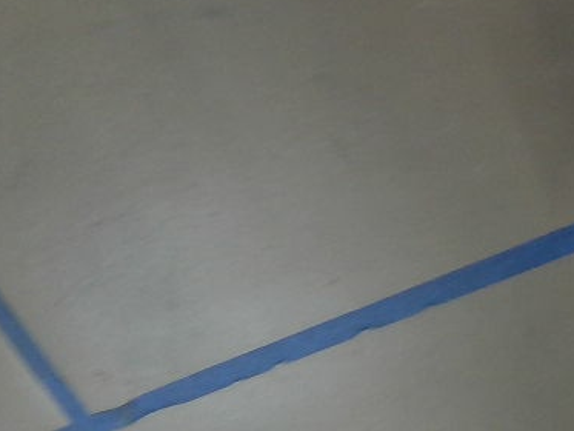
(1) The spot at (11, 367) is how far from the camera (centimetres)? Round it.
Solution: 29 cm from the camera.
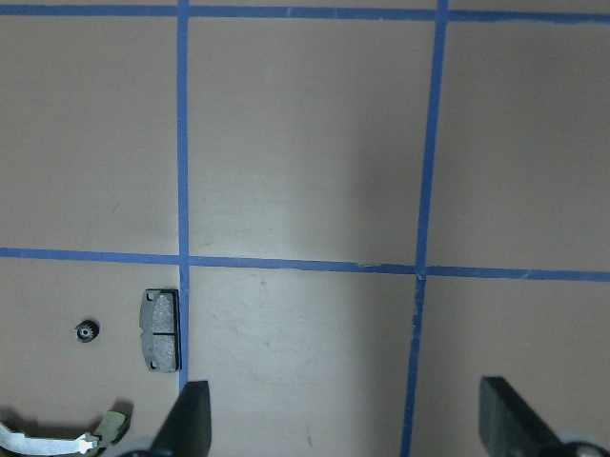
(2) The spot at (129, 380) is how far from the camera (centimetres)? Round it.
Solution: 48 cm from the camera.
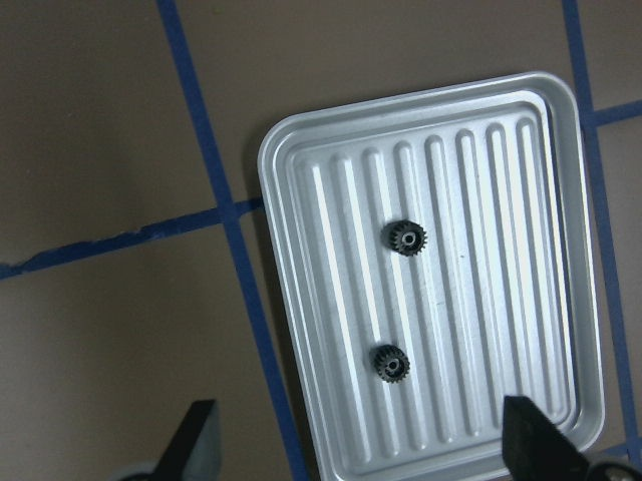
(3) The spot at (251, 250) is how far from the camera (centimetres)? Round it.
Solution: 29 cm from the camera.
